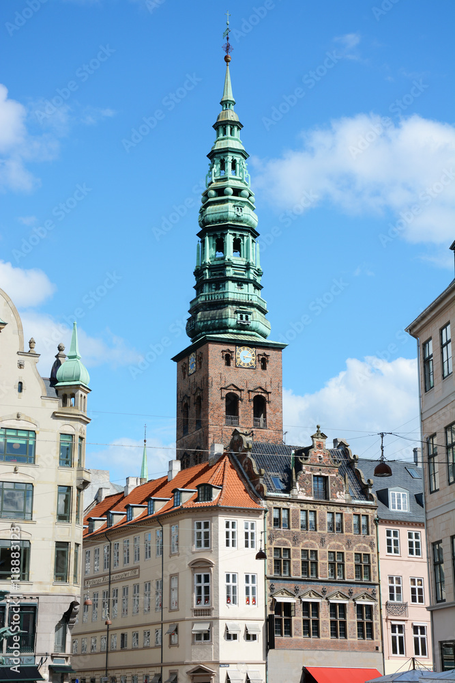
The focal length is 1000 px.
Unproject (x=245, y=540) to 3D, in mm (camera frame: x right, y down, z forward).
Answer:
(1113, 12014, 60500)

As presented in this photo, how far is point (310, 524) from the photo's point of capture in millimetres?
63094

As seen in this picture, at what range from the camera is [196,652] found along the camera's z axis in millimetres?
58062

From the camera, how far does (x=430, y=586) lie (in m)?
39.3

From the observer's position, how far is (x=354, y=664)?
6109cm

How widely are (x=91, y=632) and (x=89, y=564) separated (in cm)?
529

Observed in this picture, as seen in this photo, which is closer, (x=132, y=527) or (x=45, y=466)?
(x=45, y=466)

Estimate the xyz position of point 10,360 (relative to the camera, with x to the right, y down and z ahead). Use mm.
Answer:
(-10919, 979, 50406)

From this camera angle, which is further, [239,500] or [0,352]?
[239,500]

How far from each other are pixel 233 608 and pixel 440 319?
85.4ft

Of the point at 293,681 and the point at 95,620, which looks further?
the point at 95,620

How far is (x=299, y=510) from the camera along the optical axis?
207ft

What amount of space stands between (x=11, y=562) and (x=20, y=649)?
13.2 feet

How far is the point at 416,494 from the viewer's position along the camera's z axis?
6869cm

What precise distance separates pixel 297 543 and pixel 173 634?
9356 millimetres

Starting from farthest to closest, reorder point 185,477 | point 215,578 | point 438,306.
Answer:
1. point 185,477
2. point 215,578
3. point 438,306

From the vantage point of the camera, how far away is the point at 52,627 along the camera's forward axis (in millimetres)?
47031

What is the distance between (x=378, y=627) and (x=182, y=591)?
12.7 m

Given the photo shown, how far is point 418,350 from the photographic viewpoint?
4269 cm

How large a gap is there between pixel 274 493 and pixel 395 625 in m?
11.5

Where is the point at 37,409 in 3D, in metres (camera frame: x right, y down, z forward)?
(-9.59, 3.42, 50.47)

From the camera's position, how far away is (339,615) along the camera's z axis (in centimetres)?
6184

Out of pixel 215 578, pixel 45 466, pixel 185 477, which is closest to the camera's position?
pixel 45 466
